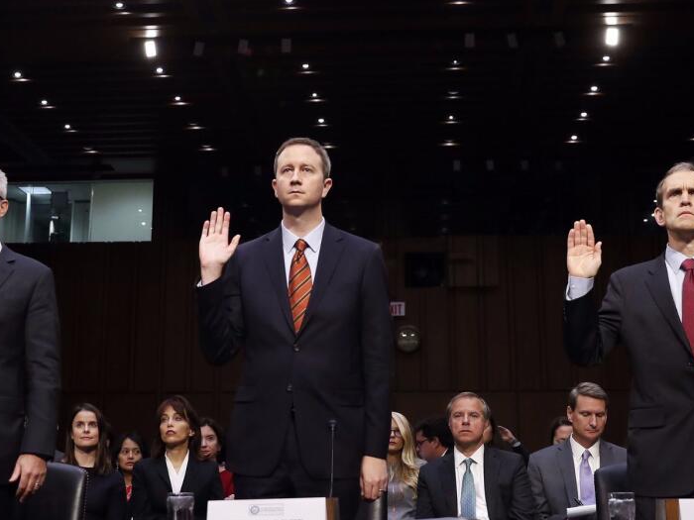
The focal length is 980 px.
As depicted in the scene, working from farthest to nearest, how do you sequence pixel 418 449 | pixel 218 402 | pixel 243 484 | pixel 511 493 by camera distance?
pixel 218 402, pixel 418 449, pixel 511 493, pixel 243 484

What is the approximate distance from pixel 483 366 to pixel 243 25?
5.37 metres

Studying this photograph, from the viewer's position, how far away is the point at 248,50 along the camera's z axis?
9.04 meters

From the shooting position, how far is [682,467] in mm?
2281

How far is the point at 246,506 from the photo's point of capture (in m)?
1.63

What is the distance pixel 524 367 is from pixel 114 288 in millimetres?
5218

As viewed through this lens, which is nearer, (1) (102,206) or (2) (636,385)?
(2) (636,385)

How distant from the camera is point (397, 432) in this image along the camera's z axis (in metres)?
5.40

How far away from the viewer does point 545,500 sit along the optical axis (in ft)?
15.2

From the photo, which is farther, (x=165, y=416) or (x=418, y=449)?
(x=418, y=449)

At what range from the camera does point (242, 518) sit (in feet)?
5.29

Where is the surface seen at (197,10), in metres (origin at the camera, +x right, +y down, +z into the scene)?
(-1.29, -2.16, 8.51)

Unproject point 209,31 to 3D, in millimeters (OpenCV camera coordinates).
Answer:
(-1238, -2061, 8843)

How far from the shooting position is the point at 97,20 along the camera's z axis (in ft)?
28.3

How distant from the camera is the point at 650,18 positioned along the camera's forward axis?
28.4 ft

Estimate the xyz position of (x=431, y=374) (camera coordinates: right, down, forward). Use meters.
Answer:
(1.03, 1.40, 12.01)

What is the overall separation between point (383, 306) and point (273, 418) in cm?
41

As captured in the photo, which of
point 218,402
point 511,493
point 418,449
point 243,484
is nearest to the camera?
point 243,484

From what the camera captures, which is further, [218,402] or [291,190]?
[218,402]

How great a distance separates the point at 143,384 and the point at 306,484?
10143 mm

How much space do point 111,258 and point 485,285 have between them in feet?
15.6

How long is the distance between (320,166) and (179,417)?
9.62ft

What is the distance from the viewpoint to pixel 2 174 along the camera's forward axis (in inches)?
105
